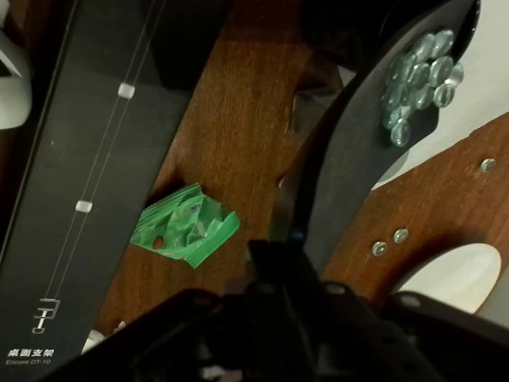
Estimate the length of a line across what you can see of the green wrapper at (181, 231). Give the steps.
True span ≈ 6.9 cm
Edges: (163, 256), (208, 196)
Apparent span = sqrt((208 - 163)^2 + (256 - 196)^2) = 75 px
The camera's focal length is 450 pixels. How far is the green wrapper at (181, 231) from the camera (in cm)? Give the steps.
Depth = focal length * true span / apparent span = 450 * 6.9 / 75 = 41.4 cm
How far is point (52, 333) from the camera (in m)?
0.364
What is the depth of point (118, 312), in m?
0.471
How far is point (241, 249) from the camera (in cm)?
48.7
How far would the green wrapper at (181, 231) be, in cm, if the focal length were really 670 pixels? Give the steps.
Depth = focal length * true span / apparent span = 670 * 6.9 / 75 = 61.6 cm
